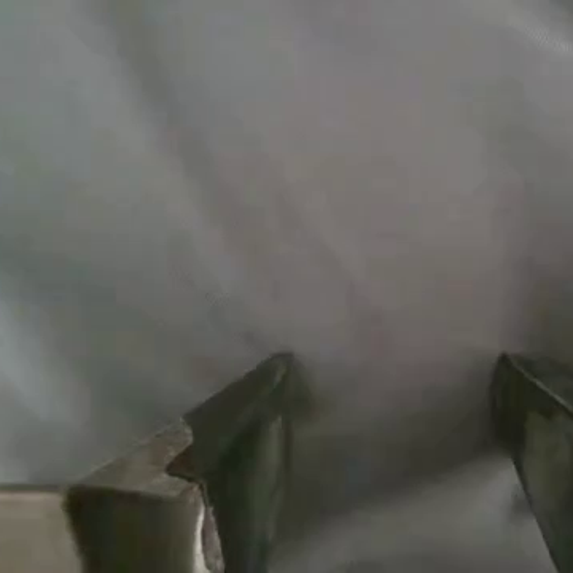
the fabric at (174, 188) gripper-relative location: 4.6 cm left, then 3.9 cm up, then 1.0 cm forward.
